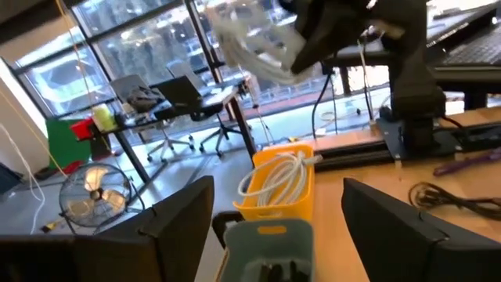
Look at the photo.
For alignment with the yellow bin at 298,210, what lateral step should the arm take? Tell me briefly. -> Something like 6.6 centimetres right.
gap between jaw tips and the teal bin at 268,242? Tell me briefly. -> 33.9 centimetres, roughly.
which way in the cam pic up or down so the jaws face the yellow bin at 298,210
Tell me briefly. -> Down in the wrist-cam view.
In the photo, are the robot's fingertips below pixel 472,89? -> Yes.
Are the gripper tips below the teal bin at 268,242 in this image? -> No.
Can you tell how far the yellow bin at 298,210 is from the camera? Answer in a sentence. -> It's about 42.9 centimetres away.
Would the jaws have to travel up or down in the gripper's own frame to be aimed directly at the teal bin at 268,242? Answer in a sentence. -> The gripper should go down.
